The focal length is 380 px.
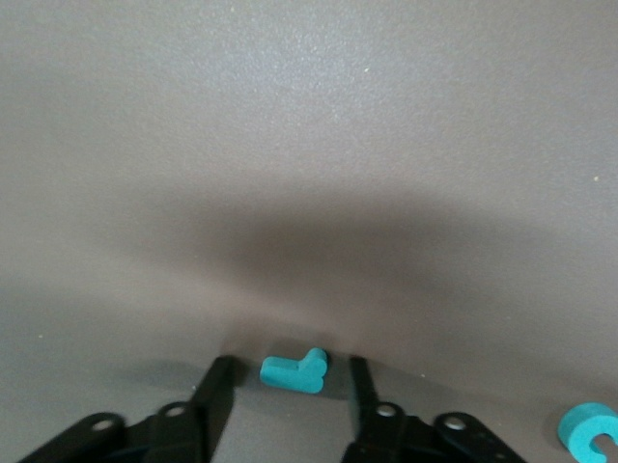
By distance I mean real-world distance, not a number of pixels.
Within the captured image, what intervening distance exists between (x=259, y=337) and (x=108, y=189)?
0.266 ft

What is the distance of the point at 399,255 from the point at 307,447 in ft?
0.309

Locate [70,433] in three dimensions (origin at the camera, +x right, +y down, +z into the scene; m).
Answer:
(-0.067, 0.055, 0.103)

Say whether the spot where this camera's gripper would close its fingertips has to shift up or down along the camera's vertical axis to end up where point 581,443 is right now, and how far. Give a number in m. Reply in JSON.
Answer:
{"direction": "down", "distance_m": 0.021}

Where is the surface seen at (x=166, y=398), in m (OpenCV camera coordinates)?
(-0.062, 0.070, 0.159)

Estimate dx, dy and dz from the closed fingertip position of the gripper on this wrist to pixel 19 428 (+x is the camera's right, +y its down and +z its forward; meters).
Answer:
(-0.119, 0.023, 0.001)

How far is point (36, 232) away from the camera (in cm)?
14.4

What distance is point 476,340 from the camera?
14.8cm

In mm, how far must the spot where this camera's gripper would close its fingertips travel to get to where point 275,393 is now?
10

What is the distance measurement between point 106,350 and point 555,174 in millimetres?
187

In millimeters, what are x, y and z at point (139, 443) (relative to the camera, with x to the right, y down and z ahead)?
(-49, 60, 106)

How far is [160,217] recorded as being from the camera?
0.463 ft

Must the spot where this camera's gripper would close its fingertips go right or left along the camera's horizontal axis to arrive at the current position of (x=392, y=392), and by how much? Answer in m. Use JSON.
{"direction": "right", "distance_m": 0.044}

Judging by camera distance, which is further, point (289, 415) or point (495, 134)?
point (289, 415)

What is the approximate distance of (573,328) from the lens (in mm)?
145

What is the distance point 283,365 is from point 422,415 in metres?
0.063

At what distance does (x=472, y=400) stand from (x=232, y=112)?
0.148 metres

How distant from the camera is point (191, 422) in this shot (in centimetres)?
11.1

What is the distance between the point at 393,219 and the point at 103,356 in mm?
132

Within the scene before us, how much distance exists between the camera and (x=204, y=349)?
0.503 feet

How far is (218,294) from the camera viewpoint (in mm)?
147

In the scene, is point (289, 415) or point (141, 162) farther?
point (289, 415)

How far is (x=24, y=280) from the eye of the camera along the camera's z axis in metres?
0.149

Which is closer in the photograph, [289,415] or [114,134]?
[114,134]

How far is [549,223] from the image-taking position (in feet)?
0.446
